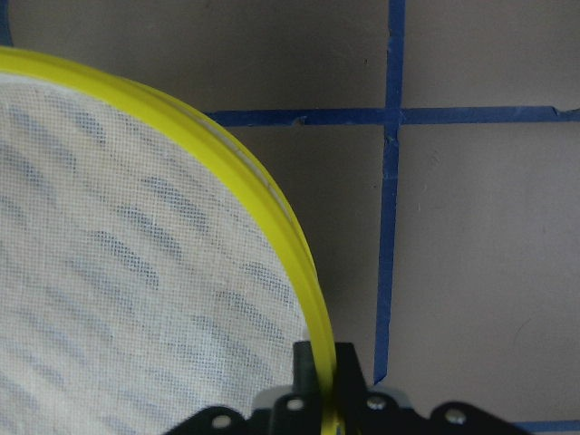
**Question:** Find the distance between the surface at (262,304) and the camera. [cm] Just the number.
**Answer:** 15.7

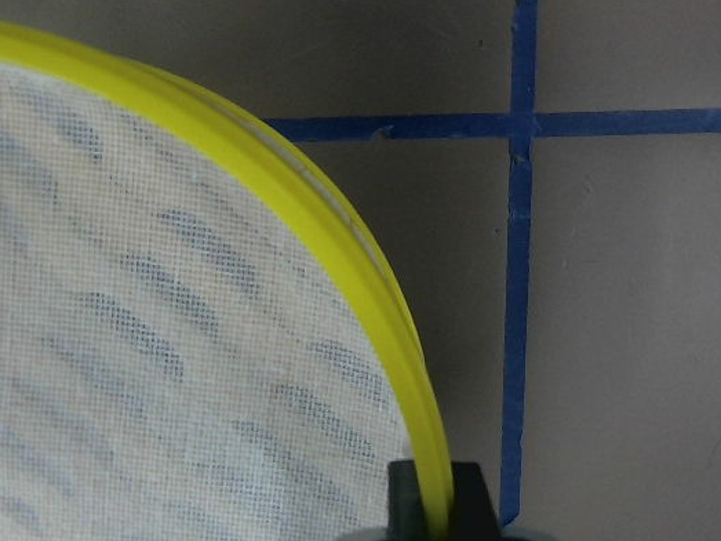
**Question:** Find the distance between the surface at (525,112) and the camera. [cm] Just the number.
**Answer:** 26.6

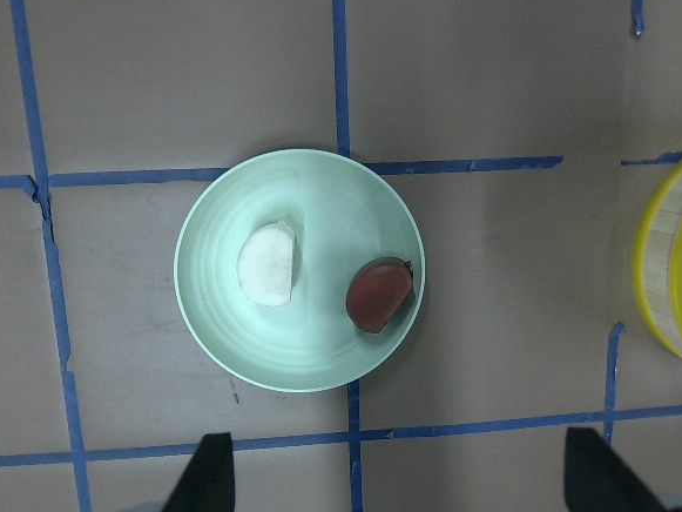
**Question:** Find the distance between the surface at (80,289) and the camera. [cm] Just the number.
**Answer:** 45.1

